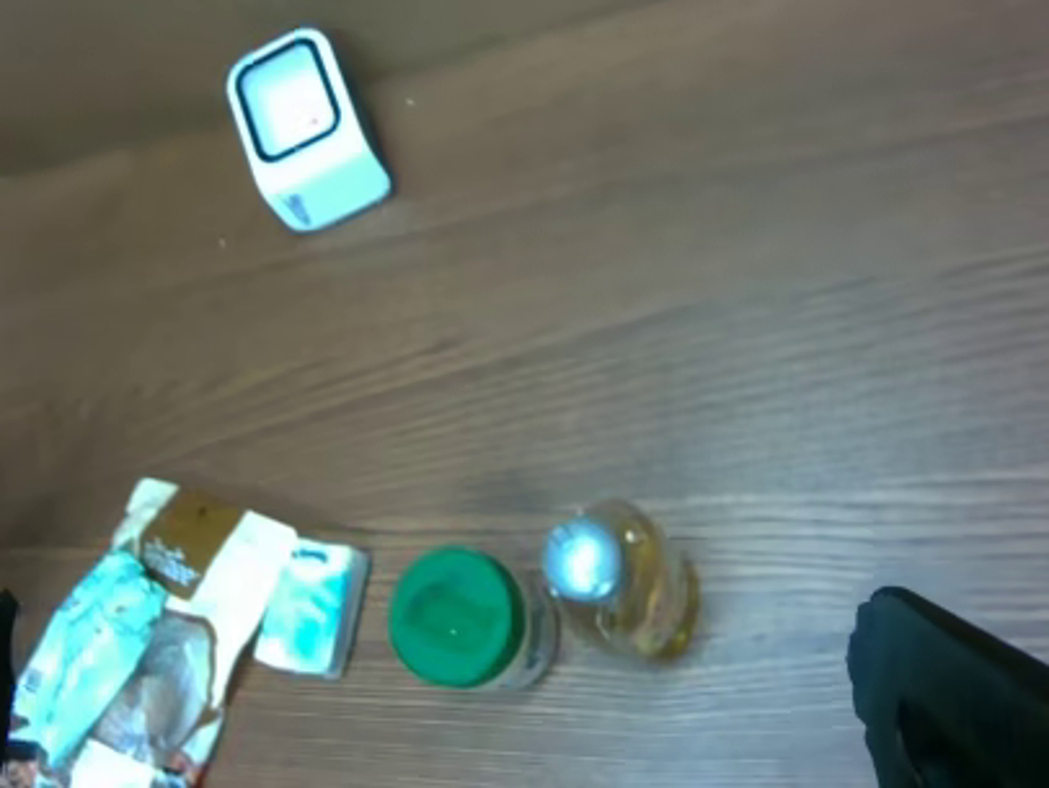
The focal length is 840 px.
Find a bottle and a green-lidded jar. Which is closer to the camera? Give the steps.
Bottle: at (618, 569), depth: about 31.6 cm
Green-lidded jar: at (474, 618), depth: about 40.5 cm
Comparison: 31.6 < 40.5
Answer: bottle
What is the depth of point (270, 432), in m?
0.597
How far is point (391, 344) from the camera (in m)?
0.591
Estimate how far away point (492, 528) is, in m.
0.506
